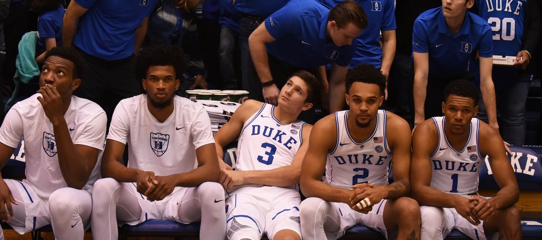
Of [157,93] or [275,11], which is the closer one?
[157,93]

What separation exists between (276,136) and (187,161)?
91 cm

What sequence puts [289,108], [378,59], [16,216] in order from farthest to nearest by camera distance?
[378,59]
[289,108]
[16,216]

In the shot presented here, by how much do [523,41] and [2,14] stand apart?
4.31m

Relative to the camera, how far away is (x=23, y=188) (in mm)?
6953

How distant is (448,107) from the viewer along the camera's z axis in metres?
7.30

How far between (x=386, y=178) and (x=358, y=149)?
0.37 meters

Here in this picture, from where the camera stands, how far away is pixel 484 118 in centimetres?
943

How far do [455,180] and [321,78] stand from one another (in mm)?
1982

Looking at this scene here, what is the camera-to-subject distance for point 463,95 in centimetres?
720

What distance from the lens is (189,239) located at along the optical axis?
853 centimetres

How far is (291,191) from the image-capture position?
25.7 feet

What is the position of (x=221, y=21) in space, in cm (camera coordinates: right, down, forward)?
(-45, -89, 1087)

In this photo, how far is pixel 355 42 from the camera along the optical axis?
8617mm

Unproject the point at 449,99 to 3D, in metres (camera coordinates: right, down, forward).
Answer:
(1.08, -0.13, 7.28)

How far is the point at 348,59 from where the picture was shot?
28.7 feet

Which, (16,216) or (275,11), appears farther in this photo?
(275,11)

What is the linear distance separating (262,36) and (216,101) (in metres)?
0.92

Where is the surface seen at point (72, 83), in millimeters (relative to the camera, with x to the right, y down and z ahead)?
(-1170, -213, 7105)

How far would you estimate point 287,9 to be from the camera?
8.30 metres

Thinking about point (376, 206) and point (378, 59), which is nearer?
point (376, 206)

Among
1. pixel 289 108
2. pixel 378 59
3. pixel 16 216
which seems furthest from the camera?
pixel 378 59

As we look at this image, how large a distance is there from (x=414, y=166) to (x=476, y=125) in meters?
0.52
